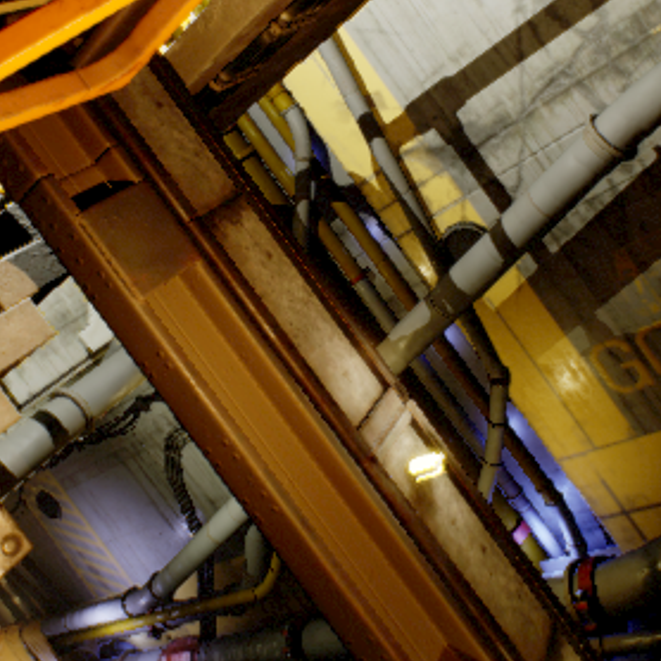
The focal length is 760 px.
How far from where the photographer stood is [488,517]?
446cm

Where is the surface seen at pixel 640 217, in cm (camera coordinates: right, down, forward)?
(376, -141, 914)

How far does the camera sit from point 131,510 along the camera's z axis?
18270mm

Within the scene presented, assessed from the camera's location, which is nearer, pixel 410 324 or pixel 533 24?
pixel 533 24

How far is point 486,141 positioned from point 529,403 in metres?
3.97

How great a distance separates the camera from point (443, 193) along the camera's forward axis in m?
10.2

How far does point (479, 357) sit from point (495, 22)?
5107mm

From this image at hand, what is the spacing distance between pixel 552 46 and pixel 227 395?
680cm

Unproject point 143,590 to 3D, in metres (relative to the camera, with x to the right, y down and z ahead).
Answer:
(-4.00, 5.42, 17.36)

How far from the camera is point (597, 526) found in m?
12.5

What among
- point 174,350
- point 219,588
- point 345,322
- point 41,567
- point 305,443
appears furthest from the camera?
point 41,567

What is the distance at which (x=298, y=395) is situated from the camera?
12.4 ft

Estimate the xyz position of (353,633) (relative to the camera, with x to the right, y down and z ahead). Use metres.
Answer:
(0.10, 1.34, 3.71)

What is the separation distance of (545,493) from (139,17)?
35.2 feet

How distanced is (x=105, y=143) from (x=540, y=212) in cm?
599

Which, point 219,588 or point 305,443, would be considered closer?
point 305,443

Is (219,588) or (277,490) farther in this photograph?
(219,588)

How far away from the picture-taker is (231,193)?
13.4 ft

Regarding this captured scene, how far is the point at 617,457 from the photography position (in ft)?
36.5

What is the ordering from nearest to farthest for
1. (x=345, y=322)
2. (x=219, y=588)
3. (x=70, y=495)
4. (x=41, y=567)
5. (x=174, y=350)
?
1. (x=174, y=350)
2. (x=345, y=322)
3. (x=219, y=588)
4. (x=70, y=495)
5. (x=41, y=567)

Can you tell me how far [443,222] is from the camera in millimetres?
10470

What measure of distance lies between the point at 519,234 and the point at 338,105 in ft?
10.9

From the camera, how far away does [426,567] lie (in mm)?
3976
